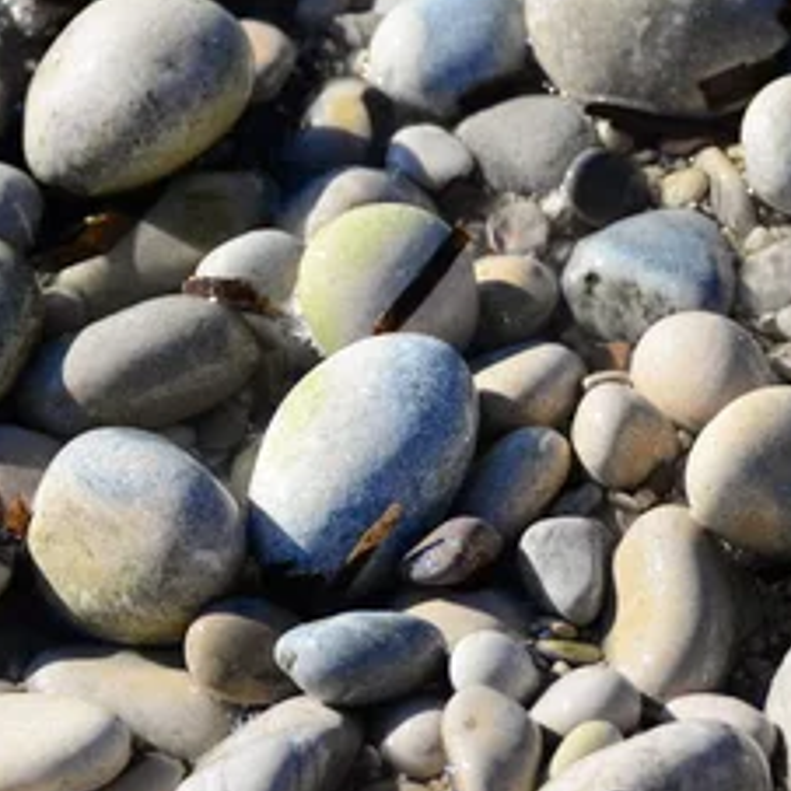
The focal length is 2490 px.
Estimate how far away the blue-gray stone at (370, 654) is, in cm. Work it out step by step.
Opposite edges: (285, 676), (444, 636)
True size ≈ 23.1 cm
Size in pixels = √((444 − 285)² + (676 − 636)²) = 164 px
Depth = focal length × true size / size in pixels = 2490 × 23.1 / 164 = 350.7 cm
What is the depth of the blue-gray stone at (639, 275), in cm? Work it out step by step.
Opposite edges: (564, 300), (732, 248)
True size ≈ 29.0 cm
Size in pixels = √((732 − 564)² + (300 − 248)²) = 176 px
Depth = focal length × true size / size in pixels = 2490 × 29.0 / 176 = 410.3 cm
